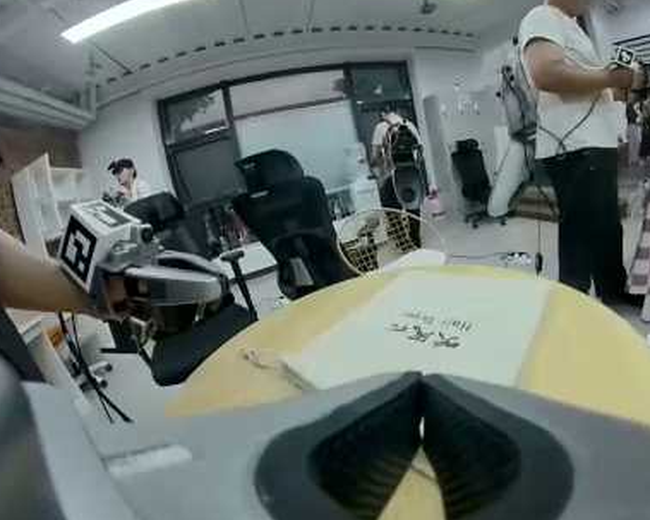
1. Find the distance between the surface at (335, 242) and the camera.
1.24 m
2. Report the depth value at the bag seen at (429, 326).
0.31 m
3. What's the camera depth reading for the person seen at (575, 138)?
0.60 m
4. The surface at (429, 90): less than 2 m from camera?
no
